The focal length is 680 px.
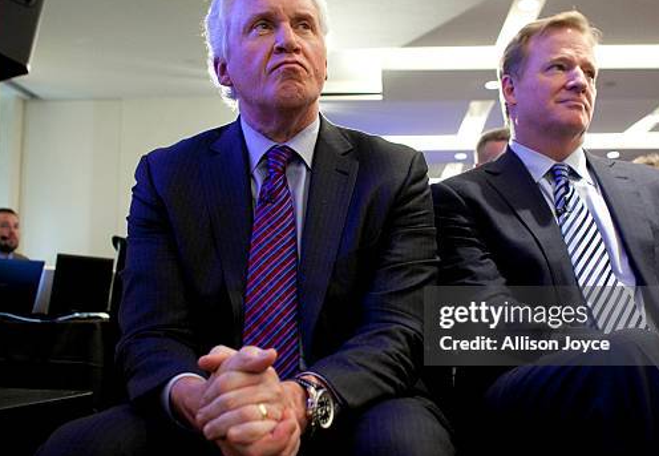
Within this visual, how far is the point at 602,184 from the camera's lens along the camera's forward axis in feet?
5.14

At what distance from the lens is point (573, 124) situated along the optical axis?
1608 mm

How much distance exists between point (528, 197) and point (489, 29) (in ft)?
15.0

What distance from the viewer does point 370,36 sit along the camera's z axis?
19.5 ft

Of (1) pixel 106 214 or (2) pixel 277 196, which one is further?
(1) pixel 106 214

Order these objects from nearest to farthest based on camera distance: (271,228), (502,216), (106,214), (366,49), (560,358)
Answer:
(560,358) < (271,228) < (502,216) < (366,49) < (106,214)

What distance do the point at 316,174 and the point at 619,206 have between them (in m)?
0.72

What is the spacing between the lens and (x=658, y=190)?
1.58 metres

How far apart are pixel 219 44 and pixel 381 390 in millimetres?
837

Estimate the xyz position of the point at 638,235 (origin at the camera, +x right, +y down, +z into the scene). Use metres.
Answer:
(0.67, 0.02, 1.47)

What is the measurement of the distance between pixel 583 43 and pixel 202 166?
3.26ft

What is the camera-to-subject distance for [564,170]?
5.21ft

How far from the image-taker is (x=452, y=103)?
25.8 ft

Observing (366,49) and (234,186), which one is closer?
(234,186)

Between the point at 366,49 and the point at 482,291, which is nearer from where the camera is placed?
the point at 482,291

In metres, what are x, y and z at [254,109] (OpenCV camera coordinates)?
(-0.15, -0.24, 1.37)

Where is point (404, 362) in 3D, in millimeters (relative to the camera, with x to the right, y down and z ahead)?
(124, 222, 1122)

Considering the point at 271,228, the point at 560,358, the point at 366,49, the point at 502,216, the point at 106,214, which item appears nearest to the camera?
the point at 560,358

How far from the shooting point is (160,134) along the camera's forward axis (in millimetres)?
7824

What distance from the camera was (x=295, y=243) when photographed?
1.21 metres

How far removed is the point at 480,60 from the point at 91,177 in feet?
14.9

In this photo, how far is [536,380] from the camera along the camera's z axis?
3.44 feet

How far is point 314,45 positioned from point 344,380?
0.70 m
